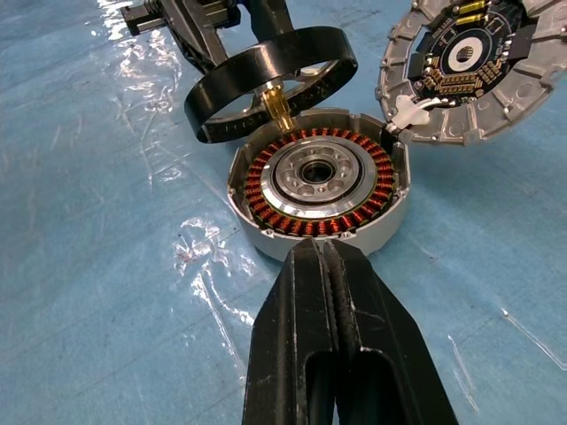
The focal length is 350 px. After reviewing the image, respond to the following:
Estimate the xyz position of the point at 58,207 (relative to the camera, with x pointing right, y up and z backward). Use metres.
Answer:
(-0.150, 0.004, -0.235)

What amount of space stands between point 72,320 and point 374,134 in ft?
0.629

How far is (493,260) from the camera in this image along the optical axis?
6.66 inches

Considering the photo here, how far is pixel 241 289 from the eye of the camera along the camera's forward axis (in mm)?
179

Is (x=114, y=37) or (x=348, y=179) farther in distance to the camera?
(x=114, y=37)

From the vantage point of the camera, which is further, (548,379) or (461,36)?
(461,36)

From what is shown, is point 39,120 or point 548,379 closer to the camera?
point 548,379

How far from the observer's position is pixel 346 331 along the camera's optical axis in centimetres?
6.5

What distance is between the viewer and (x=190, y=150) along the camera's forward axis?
252 millimetres

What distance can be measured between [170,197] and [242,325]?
102mm

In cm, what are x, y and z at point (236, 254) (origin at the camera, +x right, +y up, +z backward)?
(-2.3, -2.2, -19.3)

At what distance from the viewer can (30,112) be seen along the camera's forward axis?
323 millimetres

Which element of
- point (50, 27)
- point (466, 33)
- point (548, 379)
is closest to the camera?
point (548, 379)

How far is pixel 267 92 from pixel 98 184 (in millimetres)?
149

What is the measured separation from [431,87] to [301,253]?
0.449ft

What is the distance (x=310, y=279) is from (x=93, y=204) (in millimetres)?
205

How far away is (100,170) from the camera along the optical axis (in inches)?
9.98

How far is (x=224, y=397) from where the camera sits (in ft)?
0.491

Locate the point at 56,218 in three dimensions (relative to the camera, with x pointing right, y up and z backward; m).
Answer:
(-0.148, -0.003, -0.229)

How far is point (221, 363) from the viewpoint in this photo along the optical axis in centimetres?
15.9

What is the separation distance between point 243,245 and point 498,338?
0.128 metres

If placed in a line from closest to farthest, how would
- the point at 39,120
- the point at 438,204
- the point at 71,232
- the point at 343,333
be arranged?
the point at 343,333
the point at 438,204
the point at 71,232
the point at 39,120

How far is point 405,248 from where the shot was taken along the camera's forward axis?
0.181m
